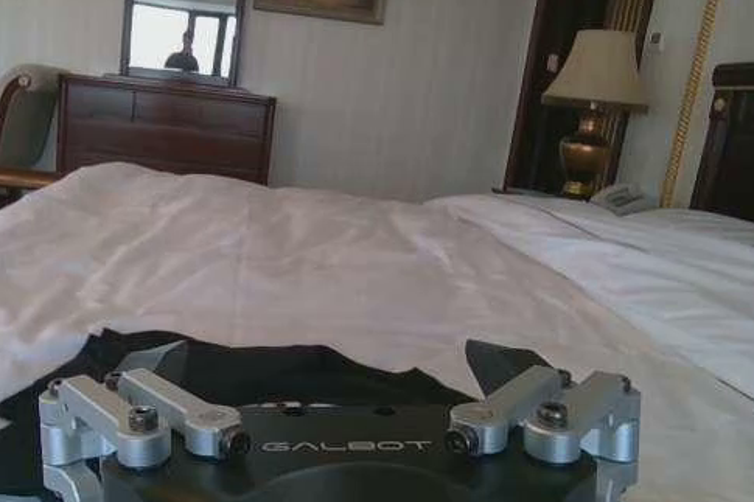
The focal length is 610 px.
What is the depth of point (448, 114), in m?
3.813
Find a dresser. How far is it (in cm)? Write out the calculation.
Position in the image: (170, 126)
Endpoints: (59, 122), (270, 134)
Span in the image = √((270 − 59)² + (134 − 122)²) = 211 px
True span ≈ 111.6 cm
Depth = focal length × true span ÷ span in the image = 610 × 111.6 ÷ 211 = 322.6 cm
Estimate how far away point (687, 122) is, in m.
2.292
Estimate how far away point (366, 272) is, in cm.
103.0
